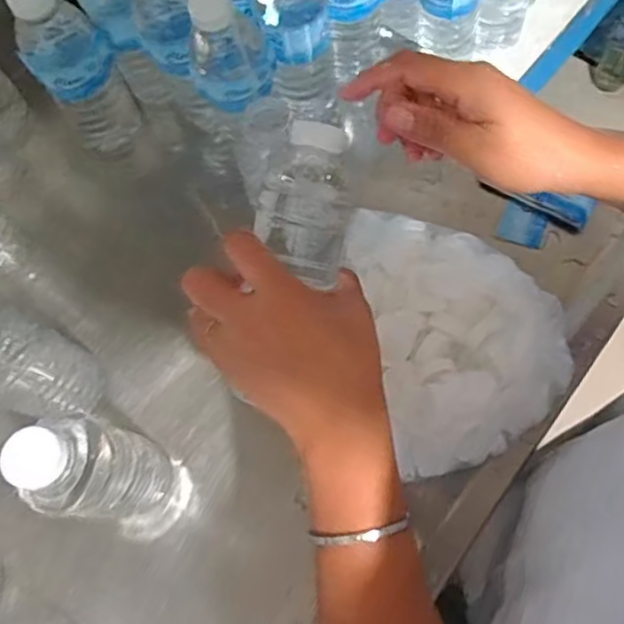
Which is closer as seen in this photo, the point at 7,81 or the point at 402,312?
the point at 402,312

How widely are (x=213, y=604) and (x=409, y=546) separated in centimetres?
20.3

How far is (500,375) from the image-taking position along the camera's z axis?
1.455 ft

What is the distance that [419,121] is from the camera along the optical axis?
13.87 inches

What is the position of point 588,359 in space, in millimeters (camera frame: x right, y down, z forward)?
(215, 37, 501)

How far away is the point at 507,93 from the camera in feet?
1.13

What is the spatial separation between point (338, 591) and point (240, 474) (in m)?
0.20

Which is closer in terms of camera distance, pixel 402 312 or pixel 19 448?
pixel 19 448

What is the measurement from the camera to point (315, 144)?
14.19 inches

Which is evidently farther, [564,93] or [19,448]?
[564,93]

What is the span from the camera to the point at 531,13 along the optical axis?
0.67 meters

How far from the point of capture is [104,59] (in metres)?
0.54

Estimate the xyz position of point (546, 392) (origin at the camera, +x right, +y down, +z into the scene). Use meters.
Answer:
(0.168, 0.057, 0.464)

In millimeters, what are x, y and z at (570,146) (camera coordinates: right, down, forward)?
(142, -91, 348)

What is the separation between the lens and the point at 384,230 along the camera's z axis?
20.76 inches

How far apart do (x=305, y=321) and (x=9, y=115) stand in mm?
435

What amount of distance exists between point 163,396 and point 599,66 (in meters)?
1.52

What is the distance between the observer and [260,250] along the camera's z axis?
362 mm

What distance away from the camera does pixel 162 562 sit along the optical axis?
0.50m

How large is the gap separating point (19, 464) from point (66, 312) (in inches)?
14.44

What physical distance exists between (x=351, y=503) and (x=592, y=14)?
0.64m

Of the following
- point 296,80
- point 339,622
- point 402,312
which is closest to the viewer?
point 339,622

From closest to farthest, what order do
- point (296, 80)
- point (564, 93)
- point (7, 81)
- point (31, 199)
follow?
point (296, 80)
point (7, 81)
point (31, 199)
point (564, 93)
